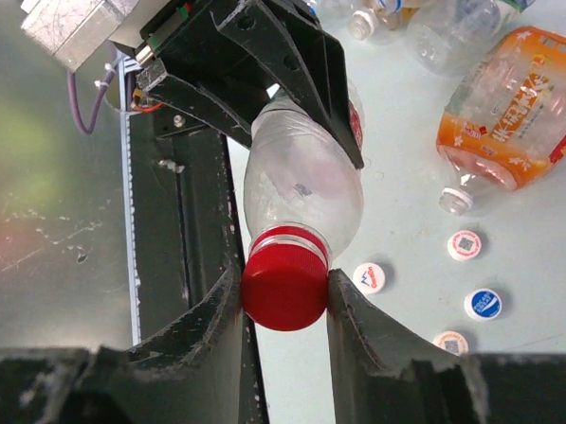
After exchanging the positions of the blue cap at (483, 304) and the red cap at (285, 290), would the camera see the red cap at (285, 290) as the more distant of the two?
Yes

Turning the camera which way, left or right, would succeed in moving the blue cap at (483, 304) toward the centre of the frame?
Right

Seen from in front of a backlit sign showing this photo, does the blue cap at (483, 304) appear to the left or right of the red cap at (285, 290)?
Right

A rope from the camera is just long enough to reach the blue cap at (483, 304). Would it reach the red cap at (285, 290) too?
Yes

